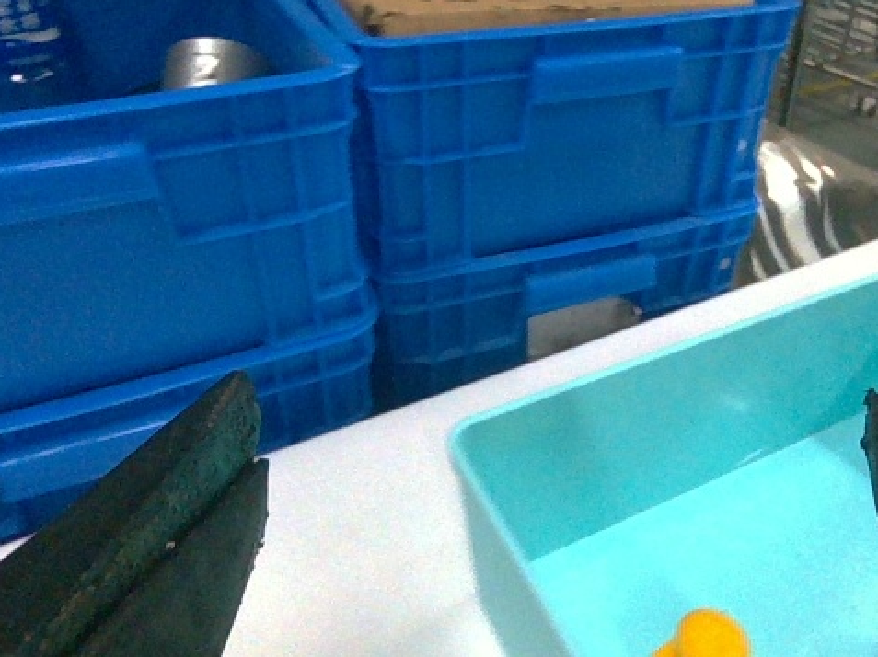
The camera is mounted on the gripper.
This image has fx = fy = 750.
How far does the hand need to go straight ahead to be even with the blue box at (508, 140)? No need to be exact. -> about 14 inches
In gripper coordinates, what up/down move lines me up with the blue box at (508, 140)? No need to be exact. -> 5 inches down
